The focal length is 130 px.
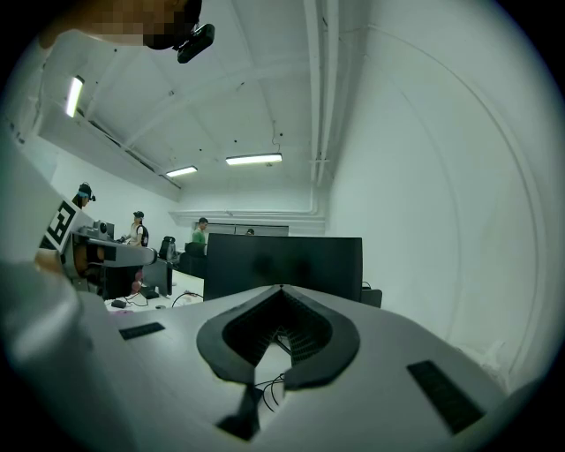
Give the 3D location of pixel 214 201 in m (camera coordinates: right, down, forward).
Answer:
(-2.299, -0.713, 4.237)

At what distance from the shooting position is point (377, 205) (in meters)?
0.97

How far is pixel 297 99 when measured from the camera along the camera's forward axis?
172.5cm

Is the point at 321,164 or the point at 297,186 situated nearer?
the point at 321,164

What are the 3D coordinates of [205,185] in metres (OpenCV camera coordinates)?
(-2.819, -1.361, 4.450)

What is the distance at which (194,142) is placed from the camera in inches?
107.54

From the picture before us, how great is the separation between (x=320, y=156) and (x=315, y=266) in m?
2.58

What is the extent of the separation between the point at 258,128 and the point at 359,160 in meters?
2.14

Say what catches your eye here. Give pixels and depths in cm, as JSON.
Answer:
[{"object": "dark monitor", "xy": [282, 262], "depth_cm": 45.6}]

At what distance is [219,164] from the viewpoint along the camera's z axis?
358.9 centimetres

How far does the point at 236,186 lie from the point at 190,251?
121.26 inches

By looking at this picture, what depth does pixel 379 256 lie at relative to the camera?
0.92 metres

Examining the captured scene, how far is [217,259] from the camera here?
50.5 cm

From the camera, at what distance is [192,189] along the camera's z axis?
4.60 metres

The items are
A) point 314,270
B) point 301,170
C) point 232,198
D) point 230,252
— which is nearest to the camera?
point 314,270

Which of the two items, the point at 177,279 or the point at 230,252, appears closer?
the point at 230,252

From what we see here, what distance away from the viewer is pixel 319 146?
89.45 inches

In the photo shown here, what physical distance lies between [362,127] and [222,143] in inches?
118.03
